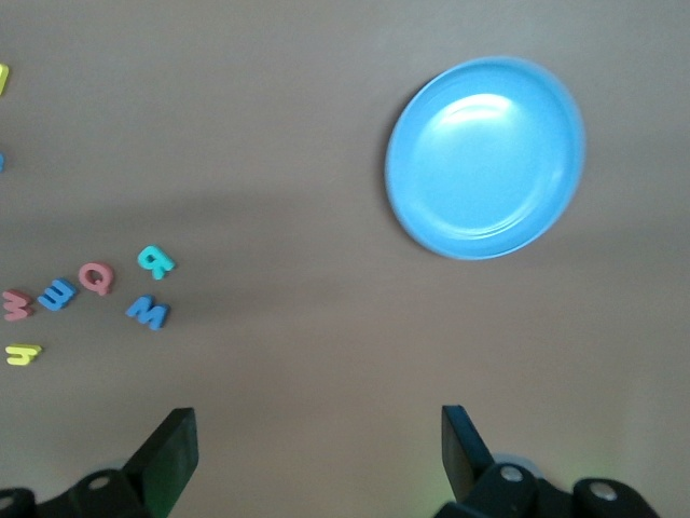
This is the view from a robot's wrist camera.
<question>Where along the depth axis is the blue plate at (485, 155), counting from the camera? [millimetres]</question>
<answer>432mm</answer>
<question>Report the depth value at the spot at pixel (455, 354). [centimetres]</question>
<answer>50.8cm</answer>
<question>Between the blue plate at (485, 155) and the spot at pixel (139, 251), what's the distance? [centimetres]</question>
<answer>38.5cm</answer>
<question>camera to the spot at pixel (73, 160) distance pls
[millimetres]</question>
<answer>422mm</answer>
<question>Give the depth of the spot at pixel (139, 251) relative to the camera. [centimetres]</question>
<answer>45.4cm</answer>
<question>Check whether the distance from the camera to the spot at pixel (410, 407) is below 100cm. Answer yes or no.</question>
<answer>yes</answer>
